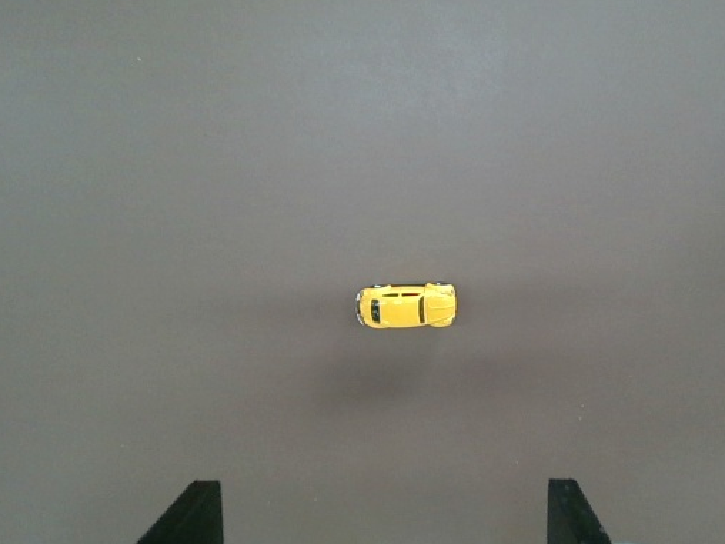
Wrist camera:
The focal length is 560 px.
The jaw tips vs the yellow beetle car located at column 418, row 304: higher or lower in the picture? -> lower
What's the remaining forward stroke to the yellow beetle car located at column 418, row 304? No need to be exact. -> roughly 43 cm
